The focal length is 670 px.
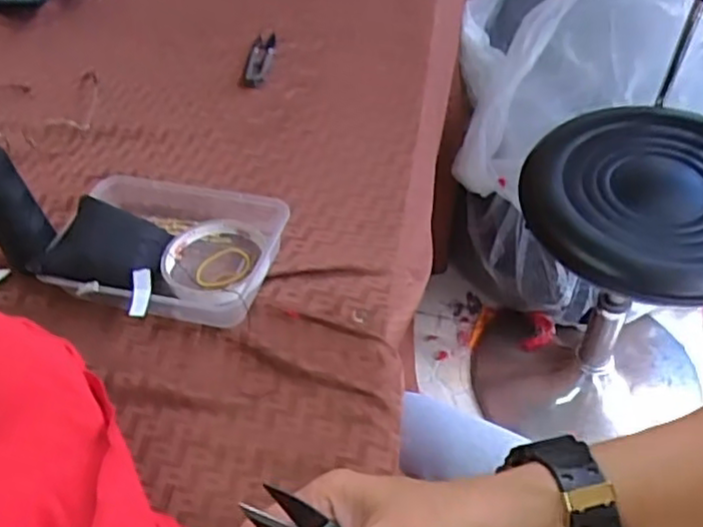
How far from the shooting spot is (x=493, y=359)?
4.206 ft

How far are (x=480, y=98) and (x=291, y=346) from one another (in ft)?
2.378

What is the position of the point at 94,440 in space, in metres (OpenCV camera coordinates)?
(-0.152, 0.104, 0.397)

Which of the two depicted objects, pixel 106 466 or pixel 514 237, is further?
pixel 514 237

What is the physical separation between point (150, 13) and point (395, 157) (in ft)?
1.357

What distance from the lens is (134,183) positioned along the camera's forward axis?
57.3cm

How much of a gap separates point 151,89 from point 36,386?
43.1cm

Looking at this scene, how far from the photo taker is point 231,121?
67.5cm

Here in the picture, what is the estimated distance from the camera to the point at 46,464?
14.76 inches

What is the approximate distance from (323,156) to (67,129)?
0.845 ft

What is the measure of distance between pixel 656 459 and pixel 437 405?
0.320 meters

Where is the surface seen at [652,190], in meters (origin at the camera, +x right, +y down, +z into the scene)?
(0.375, -0.091, 0.837)

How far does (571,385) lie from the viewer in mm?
1084

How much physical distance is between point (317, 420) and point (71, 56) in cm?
55.7

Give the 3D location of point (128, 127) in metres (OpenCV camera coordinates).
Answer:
(-0.223, -0.136, 0.674)

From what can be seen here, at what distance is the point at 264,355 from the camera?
0.484m

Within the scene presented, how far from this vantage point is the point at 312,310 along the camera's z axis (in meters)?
0.515

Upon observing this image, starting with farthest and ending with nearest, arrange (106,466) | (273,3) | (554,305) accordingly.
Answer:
1. (554,305)
2. (273,3)
3. (106,466)

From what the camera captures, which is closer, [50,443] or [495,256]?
[50,443]

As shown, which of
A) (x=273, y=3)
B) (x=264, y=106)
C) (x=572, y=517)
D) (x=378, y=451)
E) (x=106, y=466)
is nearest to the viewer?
(x=572, y=517)

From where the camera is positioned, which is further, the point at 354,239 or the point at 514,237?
the point at 514,237

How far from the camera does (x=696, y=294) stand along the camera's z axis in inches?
29.02

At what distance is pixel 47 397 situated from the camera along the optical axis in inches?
14.99
